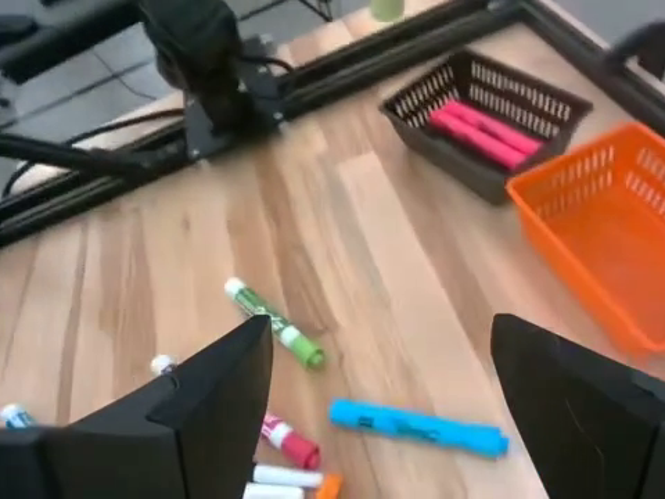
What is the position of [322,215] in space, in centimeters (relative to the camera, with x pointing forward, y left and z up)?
(45.0, 1.0, 3.4)

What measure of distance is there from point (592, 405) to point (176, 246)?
46.8cm

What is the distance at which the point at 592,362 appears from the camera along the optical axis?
7.7 cm

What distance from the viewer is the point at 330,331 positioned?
14.78 inches

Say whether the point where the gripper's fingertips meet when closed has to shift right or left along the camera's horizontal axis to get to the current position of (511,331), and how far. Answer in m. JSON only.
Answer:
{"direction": "right", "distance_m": 0.026}

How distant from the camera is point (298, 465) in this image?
0.32 m

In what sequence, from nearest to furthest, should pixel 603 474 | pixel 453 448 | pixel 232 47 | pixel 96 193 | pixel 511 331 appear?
pixel 603 474
pixel 511 331
pixel 453 448
pixel 232 47
pixel 96 193

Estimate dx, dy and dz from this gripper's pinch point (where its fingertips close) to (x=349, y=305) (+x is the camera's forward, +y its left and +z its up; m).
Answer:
(0.275, -0.003, -0.029)

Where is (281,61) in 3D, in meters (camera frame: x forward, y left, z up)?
(0.588, 0.066, 0.245)

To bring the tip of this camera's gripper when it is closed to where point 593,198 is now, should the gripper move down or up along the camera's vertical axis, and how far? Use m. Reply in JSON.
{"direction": "up", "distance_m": 0.061}

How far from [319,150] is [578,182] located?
26.5 cm

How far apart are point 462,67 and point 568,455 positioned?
0.45m

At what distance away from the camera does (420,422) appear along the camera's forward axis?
30.0 centimetres

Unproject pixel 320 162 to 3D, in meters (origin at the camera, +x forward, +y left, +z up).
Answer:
(0.494, 0.013, 0.095)

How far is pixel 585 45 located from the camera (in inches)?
17.79

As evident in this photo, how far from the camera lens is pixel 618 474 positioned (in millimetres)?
64

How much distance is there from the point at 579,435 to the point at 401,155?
0.41 metres

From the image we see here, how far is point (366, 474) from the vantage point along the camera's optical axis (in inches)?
12.10

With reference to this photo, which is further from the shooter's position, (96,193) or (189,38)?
(96,193)

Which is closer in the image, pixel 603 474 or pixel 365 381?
pixel 603 474

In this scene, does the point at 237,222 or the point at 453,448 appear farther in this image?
the point at 237,222

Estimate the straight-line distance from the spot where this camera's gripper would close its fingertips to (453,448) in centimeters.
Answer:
23.3

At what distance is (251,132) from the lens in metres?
0.54

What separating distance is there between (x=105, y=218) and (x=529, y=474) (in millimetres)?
517

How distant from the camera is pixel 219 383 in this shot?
0.238 feet

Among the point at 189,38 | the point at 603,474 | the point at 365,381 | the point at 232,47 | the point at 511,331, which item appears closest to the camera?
the point at 603,474
